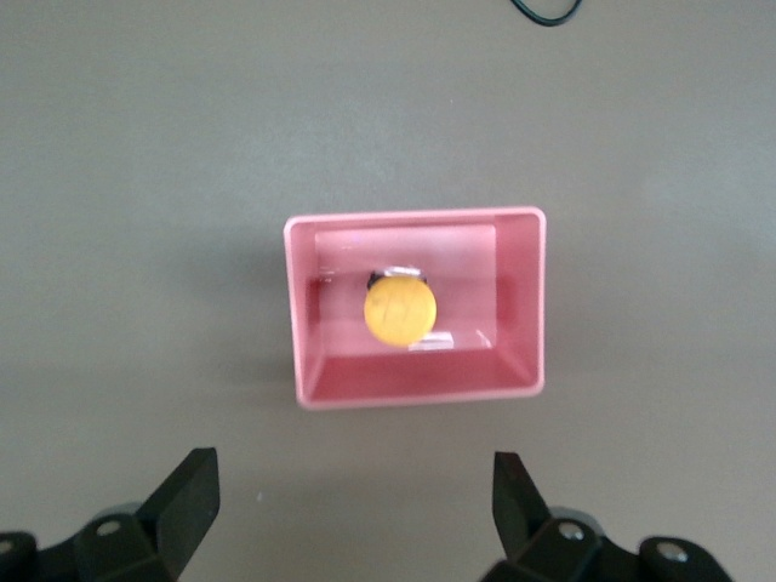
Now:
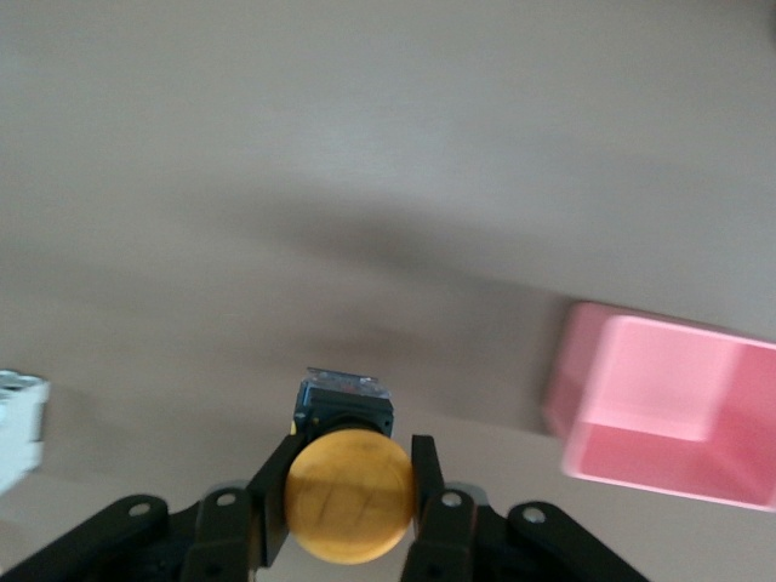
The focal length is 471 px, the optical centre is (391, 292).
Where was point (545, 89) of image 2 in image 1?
[195, 24]
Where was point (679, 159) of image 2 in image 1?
[359, 62]
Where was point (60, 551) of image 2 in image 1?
on the gripper
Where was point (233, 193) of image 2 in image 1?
out of view
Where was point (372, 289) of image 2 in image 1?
[86, 274]
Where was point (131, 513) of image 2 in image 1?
on the gripper
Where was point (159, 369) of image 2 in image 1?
out of view
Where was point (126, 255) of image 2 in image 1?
out of view
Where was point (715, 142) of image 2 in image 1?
[390, 36]
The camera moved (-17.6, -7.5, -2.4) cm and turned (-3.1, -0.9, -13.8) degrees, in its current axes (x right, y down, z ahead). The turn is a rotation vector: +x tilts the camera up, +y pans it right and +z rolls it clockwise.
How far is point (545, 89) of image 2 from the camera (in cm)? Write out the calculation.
Match in image 1: (195, 24)
Lens distortion: small
Corrected for the turn = (195, 24) rotated by (3.1, 0.9, 13.8) degrees = (271, -49)
Parallax in x = 271 - 545 = -274 px
Pixels from centre = 271 - 391 = -120 px
Depth = (focal length * move right - pixels from centre * move ahead) / parallax = (471 * (-17.6) - (-120) * (-2.4)) / (-274) = (-8289.6 - 288) / (-274) = -8577.6 / (-274) = 31.3 cm
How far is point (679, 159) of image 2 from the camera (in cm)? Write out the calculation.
Match in image 1: (359, 62)
Lens distortion: small
Corrected for the turn = (359, 62) rotated by (3.1, 0.9, 13.8) degrees = (426, 30)
Parallax in x = 426 - 679 = -253 px
Pixels from centre = 426 - 391 = 35 px
Depth = (focal length * move right - pixels from centre * move ahead) / parallax = (471 * (-17.6) - 35 * (-2.4)) / (-253) = (-8289.6 - (-84)) / (-253) = -8205.6 / (-253) = 32.4 cm
